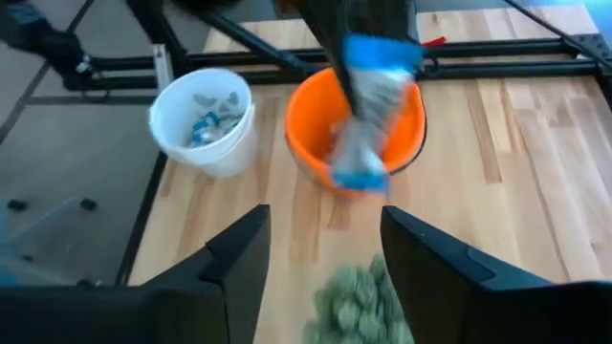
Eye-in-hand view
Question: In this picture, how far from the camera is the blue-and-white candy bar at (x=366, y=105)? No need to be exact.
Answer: About 5 inches.

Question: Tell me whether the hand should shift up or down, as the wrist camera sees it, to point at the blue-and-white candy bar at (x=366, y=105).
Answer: It's up.

